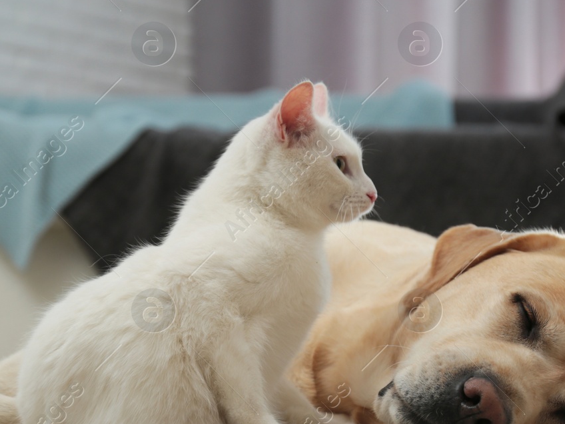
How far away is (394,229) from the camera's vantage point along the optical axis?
2248 mm

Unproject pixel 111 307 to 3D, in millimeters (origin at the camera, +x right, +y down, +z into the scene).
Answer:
(-242, 134, 1277)

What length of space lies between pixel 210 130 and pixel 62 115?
107cm

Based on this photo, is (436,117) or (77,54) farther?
(77,54)

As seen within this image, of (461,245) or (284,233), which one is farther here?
(461,245)

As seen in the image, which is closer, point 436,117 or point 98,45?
point 436,117

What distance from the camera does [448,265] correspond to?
1624 mm

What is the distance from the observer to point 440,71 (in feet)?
17.3

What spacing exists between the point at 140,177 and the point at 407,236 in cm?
97

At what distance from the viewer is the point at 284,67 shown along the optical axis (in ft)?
19.0

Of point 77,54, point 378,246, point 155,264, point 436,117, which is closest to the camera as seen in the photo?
point 155,264

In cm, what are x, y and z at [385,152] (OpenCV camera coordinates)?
(32, -19, 281)

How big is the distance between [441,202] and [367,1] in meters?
3.04

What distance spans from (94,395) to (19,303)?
1.55m

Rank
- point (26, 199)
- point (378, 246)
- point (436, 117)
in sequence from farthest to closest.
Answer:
point (436, 117) > point (26, 199) > point (378, 246)

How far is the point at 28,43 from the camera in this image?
5.18m

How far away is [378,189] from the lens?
9.34 ft

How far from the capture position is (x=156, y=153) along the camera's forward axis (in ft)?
9.23

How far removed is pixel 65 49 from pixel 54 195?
113 inches

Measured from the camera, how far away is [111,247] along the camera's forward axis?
2718 mm

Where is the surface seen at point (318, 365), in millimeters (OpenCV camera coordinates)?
(68, 293, 1731)

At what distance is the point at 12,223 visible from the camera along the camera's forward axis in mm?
2703

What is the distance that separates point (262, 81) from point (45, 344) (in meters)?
4.68
